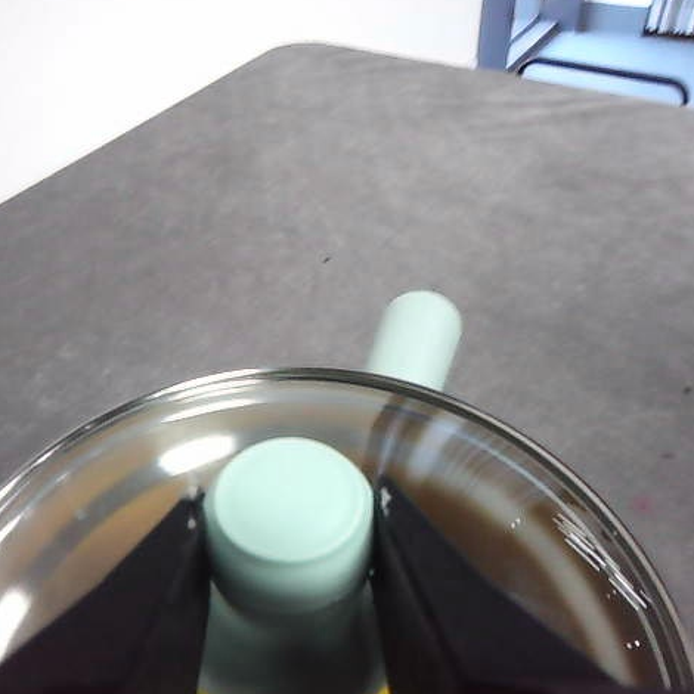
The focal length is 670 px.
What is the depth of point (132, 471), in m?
0.176
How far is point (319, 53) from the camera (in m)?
0.780
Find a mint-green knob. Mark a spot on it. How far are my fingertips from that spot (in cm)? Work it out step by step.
Where the fingertips would meet: at (289, 480), depth ≈ 13.3 cm
Mint-green knob: at (287, 510), depth ≈ 11.1 cm
Ahead = object depth - fingertip depth = 11.1 - 13.3 = -2.2 cm
Right of the fingertips ≈ 0.0 cm
Down from the fingertips ≈ 0.1 cm
Total distance = √(ahead² + right² + down²) = √((-2.2)² + 0.0² + 0.1²) = 2.2 cm
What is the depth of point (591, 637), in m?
0.150
